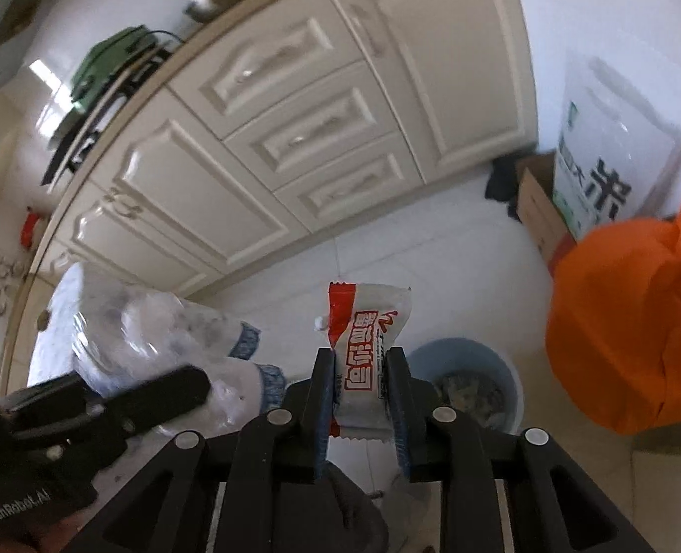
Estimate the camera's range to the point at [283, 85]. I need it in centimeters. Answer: about 59.7 centimeters
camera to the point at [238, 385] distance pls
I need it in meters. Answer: about 0.312 meters
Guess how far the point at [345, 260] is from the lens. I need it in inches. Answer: about 40.9 inches
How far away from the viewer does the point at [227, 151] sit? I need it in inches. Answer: about 28.4 inches
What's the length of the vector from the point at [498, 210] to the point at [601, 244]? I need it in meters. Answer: about 0.570 meters
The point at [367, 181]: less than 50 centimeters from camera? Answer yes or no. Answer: no
